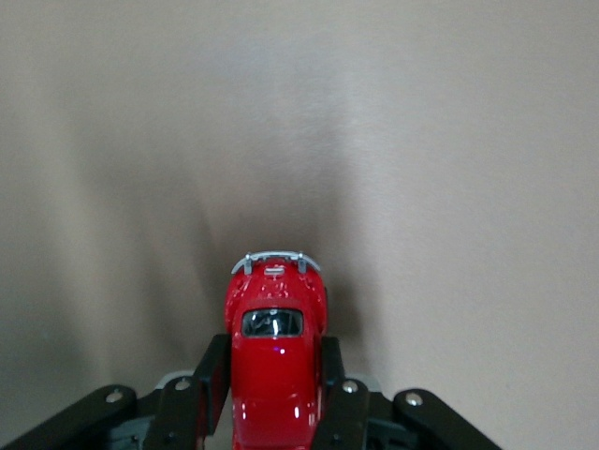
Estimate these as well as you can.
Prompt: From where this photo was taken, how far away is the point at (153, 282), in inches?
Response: Seen from the camera, the point at (153, 282) lies at a depth of 6.9 inches.

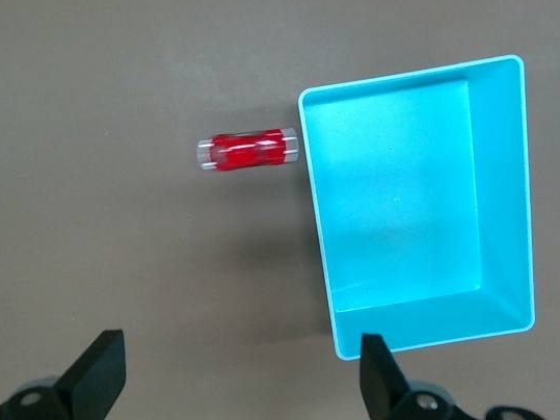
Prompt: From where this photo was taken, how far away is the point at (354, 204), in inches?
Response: Seen from the camera, the point at (354, 204) lies at a depth of 21.6 inches.

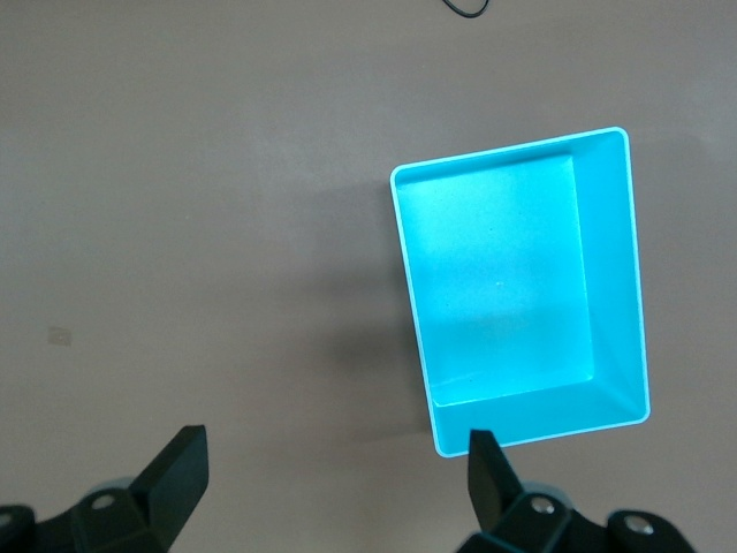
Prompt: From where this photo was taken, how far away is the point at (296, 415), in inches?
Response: Seen from the camera, the point at (296, 415) lies at a depth of 23.1 inches.

